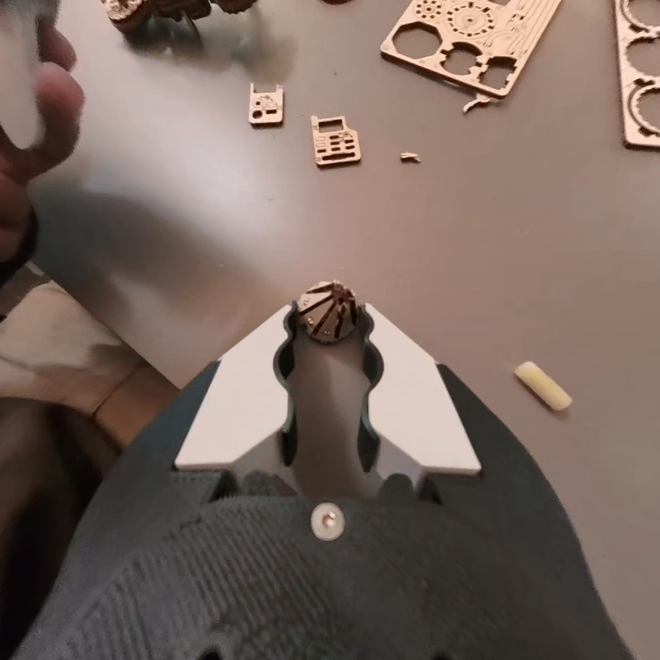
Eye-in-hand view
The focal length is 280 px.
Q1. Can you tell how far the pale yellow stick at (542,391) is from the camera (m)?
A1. Approximately 0.140 m.

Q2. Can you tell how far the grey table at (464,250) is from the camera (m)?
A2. Approximately 0.163 m.

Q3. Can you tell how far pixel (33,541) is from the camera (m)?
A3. Approximately 0.137 m.

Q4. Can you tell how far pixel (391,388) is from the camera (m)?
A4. Approximately 0.083 m.

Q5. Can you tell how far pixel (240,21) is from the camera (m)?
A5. Approximately 0.204 m.

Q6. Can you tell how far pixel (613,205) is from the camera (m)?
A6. Approximately 0.165 m.

